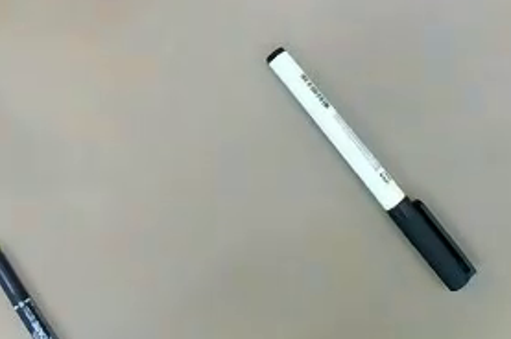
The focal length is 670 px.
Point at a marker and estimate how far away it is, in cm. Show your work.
Pixel: (410, 216)
Edge pixels: (274, 52), (466, 282)
Size in pixels = sqrt((466 - 274)^2 + (282 - 52)^2) = 300 px
Real size ≈ 13.7 cm
Distance from the camera = focal length * real size / size in pixels = 670 * 13.7 / 300 = 30.6 cm
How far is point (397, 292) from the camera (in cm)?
31.4
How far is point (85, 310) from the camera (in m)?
0.331
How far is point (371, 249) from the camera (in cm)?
31.1
